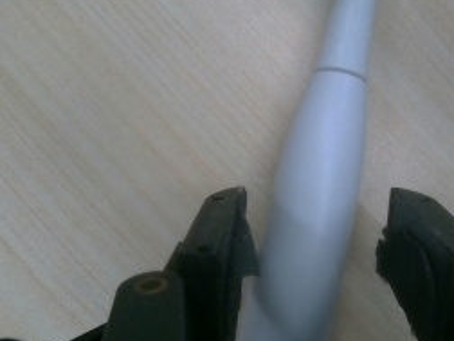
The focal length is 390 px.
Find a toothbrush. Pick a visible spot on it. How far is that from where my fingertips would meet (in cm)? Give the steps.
Where the fingertips would meet: pixel (311, 213), depth: about 11.2 cm
Toothbrush: pixel (285, 331), depth: about 11.0 cm
Forward = object depth - fingertip depth = 11.0 - 11.2 = -0.2 cm
Right of the fingertips: about -0.7 cm
Down from the fingertips: about 3.3 cm
Straight-line distance = sqrt(forward^2 + right^2 + down^2) = sqrt((-0.2)^2 + (-0.7)^2 + 3.3^2) = 3.4 cm
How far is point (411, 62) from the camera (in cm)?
12.8
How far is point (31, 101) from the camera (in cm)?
12.5
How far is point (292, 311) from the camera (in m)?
0.109
